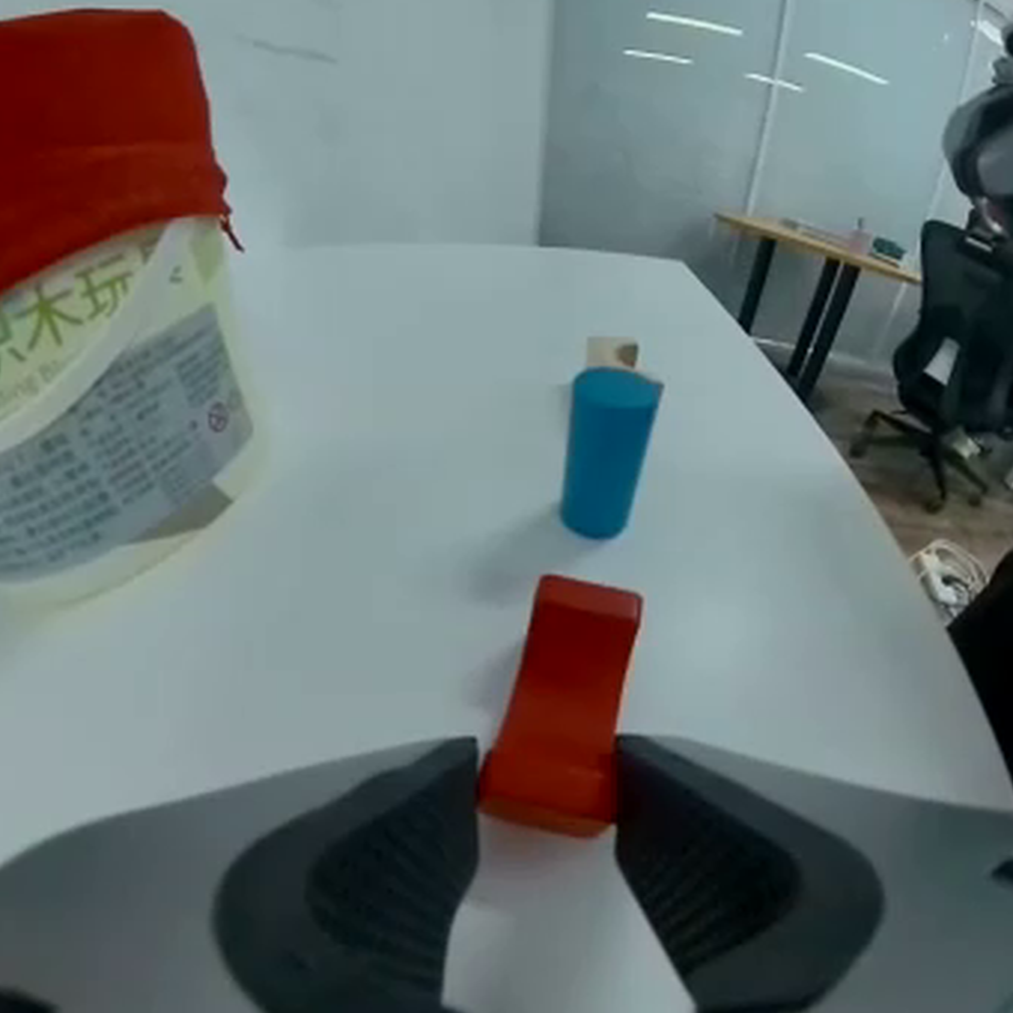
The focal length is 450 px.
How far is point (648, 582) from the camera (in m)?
0.160
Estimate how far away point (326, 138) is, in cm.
58.3
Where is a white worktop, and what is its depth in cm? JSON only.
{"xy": [364, 603], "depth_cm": 14.6}
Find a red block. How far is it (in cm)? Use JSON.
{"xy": [570, 674], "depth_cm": 12.1}
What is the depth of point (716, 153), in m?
1.728
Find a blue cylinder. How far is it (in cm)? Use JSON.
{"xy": [612, 451], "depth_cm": 14.5}
